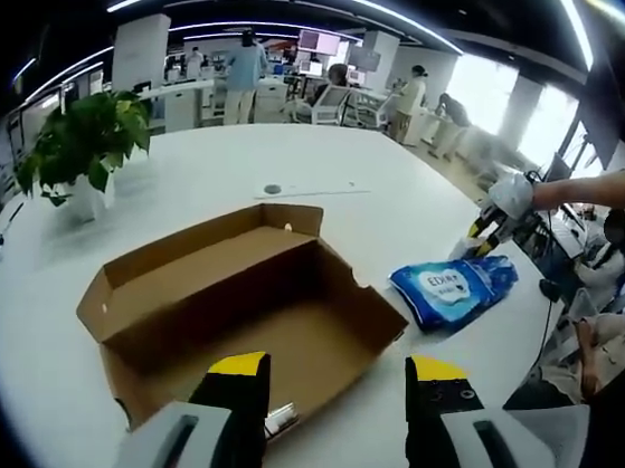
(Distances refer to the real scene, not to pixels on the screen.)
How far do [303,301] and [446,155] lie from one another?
4.23m

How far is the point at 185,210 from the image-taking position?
44.1 centimetres

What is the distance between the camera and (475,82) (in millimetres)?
2979

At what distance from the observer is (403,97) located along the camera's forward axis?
8.527 feet

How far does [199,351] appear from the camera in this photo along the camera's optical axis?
0.24 metres

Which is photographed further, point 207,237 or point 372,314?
point 207,237

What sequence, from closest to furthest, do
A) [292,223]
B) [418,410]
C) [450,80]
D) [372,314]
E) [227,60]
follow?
[418,410] → [372,314] → [292,223] → [227,60] → [450,80]

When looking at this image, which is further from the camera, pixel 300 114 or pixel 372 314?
pixel 300 114

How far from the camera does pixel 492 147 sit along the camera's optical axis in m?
3.09

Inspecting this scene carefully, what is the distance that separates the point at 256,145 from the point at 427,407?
2.609 ft

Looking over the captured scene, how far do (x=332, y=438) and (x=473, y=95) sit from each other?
510.6 centimetres

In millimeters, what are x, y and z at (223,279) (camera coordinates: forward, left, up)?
(231, 94, -46)

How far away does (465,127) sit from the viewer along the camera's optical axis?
3260 millimetres

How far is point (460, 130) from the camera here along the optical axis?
3213 millimetres

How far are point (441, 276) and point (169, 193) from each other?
1.949 ft

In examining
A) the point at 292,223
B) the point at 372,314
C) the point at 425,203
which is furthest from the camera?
the point at 425,203

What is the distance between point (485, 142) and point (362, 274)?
14.661 feet

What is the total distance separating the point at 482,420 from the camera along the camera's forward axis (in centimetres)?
4.2

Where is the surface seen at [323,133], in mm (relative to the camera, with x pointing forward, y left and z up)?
(940, -40, 429)

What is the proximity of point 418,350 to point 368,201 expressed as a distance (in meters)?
0.37

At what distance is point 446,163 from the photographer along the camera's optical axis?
317.6 centimetres

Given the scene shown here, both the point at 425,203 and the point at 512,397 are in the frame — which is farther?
the point at 425,203

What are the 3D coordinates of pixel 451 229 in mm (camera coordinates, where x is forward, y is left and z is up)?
(532, -355, 15)
